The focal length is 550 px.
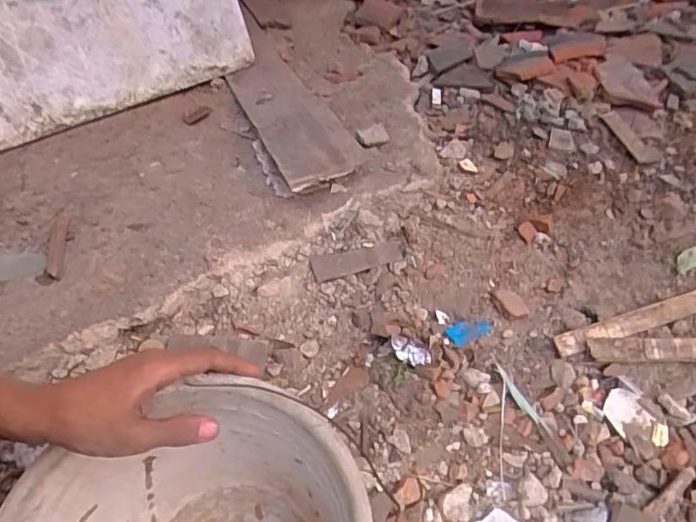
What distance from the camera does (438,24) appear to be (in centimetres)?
112.8

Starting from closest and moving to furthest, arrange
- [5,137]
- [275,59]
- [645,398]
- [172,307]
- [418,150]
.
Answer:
1. [645,398]
2. [172,307]
3. [418,150]
4. [5,137]
5. [275,59]

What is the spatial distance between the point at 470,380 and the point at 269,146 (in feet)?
1.446

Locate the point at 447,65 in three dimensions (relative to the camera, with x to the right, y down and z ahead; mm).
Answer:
(174, -340, 961)

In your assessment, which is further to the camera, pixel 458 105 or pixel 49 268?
pixel 458 105

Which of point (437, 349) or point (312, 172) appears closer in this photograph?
point (437, 349)

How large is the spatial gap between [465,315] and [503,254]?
0.111m

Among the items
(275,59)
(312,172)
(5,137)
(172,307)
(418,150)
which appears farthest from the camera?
(275,59)

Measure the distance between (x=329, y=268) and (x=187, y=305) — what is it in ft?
0.582

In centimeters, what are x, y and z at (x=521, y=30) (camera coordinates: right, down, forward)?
(33.1, -44.0, 105.3)

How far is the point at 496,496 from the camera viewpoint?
0.538 metres

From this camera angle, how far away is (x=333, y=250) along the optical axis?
716mm

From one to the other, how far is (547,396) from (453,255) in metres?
0.209

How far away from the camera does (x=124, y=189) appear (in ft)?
2.670

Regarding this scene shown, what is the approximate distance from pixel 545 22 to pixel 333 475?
98.6cm

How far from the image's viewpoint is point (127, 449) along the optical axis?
384 millimetres

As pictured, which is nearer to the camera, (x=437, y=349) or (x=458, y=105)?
(x=437, y=349)

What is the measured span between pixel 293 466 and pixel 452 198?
43.0 centimetres

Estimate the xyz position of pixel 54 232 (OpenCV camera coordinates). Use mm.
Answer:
(-390, -38, 745)

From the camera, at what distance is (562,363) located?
610 mm

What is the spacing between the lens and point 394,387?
613mm

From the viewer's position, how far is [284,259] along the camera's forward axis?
691 millimetres

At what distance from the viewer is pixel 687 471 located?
1.708 ft
